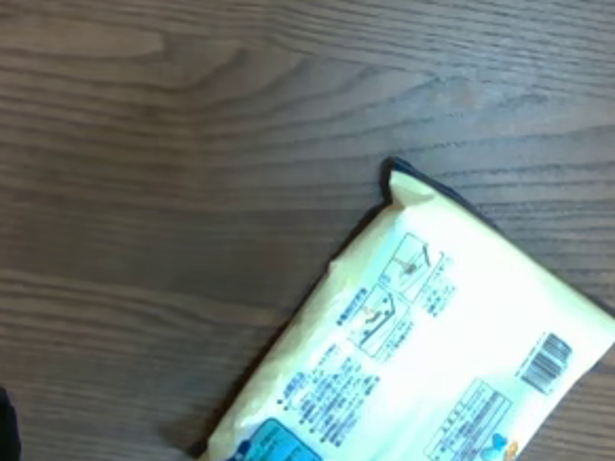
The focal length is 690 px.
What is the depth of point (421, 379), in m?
0.32
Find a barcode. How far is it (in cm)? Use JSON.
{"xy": [546, 366], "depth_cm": 30.9}
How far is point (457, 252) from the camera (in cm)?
31.4
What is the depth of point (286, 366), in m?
0.32
